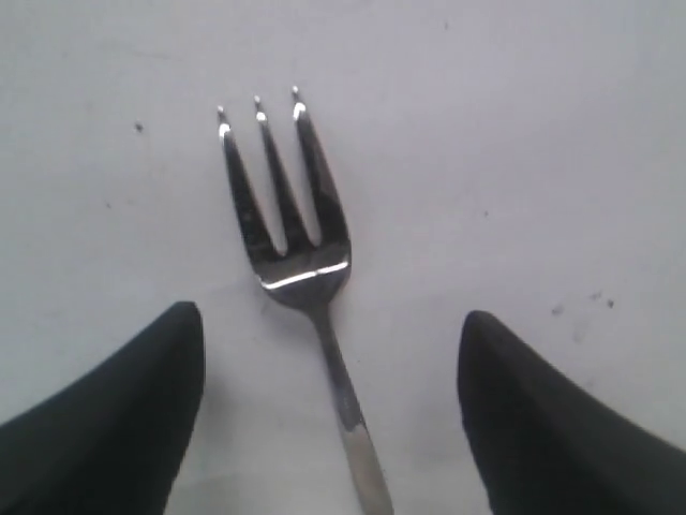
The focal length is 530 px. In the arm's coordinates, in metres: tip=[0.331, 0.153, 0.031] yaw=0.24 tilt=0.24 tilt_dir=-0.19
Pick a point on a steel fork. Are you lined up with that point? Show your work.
Steel fork: pixel (291, 237)
Where the gripper would land: (319, 314)
Error right in the image ≈ -0.007 m
Error up in the image ≈ 0.022 m
Image right, in the arm's axes = (cos(yaw), sin(yaw)) = (cos(0.24), sin(0.24)) = (0.971, 0.238)
Image up, in the arm's axes = (-sin(yaw), cos(yaw)) = (-0.238, 0.971)
Move = error right × image right + error up × image up = -0.007 × (0.971, 0.238) + 0.022 × (-0.238, 0.971) = (-0.012, 0.020) m
New position = tip + move = (0.331, 0.153) + (-0.012, 0.020) = (0.319, 0.173) m
Length of the move = √((-0.012)² + 0.020²) = 0.023 m
Lined up (within 0.02 m)? 0.023 ≥ 0.02, so no
